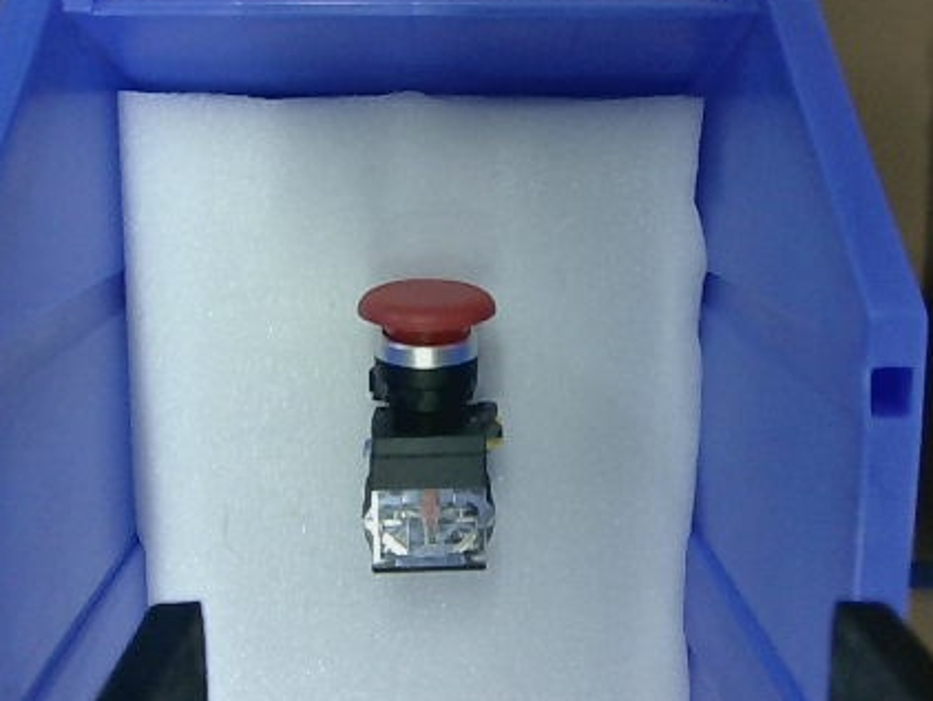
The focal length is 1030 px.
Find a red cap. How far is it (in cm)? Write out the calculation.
Location: (414, 310)
Edges: (359, 311), (494, 311)
Span in pixels = 494 - 359 = 135 px
Actual span ≈ 3.6 cm
Distance = focal length · actual span / span in pixels = 1030 · 3.6 / 135 = 27.5 cm
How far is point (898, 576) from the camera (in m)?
0.204
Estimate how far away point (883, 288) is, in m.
0.198
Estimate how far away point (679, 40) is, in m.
0.269
